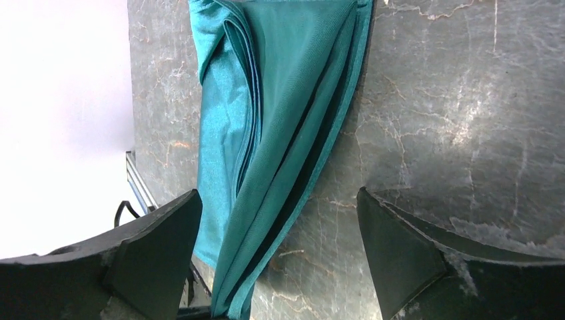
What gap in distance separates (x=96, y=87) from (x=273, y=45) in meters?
0.541

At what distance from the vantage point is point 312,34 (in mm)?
143

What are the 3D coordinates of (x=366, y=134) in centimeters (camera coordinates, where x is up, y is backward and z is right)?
(1.4, -14.9, 4.4)

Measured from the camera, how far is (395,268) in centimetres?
9.7

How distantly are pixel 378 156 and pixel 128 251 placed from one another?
0.116 metres

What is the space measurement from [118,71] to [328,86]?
585 millimetres

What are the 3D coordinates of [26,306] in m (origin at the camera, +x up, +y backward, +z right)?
(-0.026, -0.051, -0.045)

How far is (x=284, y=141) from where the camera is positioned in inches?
6.09

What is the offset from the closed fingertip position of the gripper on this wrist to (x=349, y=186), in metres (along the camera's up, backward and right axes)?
(0.003, -0.013, 0.040)

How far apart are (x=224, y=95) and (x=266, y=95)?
0.049 meters

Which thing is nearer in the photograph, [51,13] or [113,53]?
[51,13]

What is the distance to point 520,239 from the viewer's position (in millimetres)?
104

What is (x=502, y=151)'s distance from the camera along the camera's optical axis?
0.342 feet

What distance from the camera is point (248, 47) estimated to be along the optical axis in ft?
0.665

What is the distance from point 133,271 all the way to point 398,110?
0.123 metres

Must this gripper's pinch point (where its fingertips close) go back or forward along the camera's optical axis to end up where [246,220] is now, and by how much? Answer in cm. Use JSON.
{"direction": "forward", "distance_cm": 1.9}

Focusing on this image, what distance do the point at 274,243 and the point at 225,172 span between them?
0.098 m

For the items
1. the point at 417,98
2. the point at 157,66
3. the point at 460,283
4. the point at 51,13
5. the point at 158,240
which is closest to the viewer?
the point at 460,283

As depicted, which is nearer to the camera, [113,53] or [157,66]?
[157,66]

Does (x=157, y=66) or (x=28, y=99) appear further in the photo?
(x=28, y=99)

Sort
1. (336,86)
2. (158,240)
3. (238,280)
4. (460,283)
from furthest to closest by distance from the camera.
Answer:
(238,280)
(336,86)
(158,240)
(460,283)

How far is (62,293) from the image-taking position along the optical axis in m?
0.055

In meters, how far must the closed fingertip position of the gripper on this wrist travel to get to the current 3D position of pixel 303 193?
0.027

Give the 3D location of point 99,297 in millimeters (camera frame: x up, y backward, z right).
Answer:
(-31, -65, -41)

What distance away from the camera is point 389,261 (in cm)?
10.3

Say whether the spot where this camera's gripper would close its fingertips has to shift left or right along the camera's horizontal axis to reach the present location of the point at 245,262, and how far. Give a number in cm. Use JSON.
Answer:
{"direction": "left", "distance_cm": 2.0}

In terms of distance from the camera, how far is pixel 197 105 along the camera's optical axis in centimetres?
31.2
